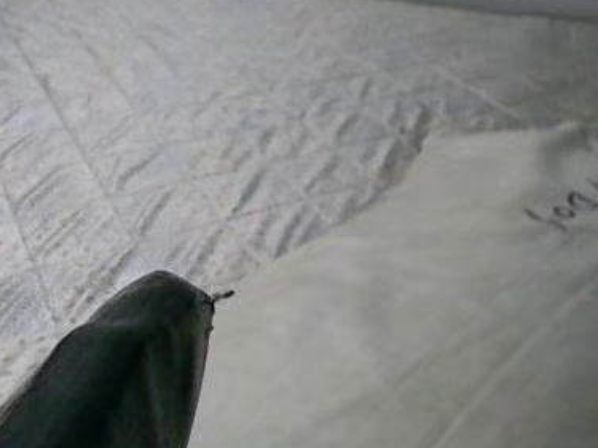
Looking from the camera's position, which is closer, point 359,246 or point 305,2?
point 359,246

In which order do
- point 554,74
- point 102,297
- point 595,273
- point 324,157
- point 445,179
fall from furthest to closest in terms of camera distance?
point 554,74
point 324,157
point 102,297
point 445,179
point 595,273

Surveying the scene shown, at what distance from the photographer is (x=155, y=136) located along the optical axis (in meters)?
0.881

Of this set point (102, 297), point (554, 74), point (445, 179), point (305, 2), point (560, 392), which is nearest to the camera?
point (560, 392)

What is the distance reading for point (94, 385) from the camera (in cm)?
6.8

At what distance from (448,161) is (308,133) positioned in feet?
1.170

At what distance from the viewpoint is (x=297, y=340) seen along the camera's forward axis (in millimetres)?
367

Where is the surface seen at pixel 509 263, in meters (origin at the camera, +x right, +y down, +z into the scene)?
(0.130, 0.024, 0.392)

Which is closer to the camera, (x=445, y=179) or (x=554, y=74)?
(x=445, y=179)

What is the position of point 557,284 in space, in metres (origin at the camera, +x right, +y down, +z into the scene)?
(0.156, 0.036, 0.378)

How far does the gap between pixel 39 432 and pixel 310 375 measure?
0.289 meters

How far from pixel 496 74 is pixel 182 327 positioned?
103.9 centimetres

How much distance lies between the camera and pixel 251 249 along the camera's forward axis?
0.688m

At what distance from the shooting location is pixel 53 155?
0.844 metres

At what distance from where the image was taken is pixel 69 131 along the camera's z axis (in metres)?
0.893

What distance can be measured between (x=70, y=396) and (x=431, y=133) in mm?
859

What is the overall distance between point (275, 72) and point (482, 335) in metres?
0.771

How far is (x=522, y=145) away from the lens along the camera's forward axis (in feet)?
1.773

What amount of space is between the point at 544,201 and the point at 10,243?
0.531 m

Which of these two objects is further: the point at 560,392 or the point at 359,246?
the point at 359,246

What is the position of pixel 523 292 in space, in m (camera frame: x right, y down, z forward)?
(0.132, 0.040, 0.372)

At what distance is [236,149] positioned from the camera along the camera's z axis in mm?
854

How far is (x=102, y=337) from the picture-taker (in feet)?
0.249
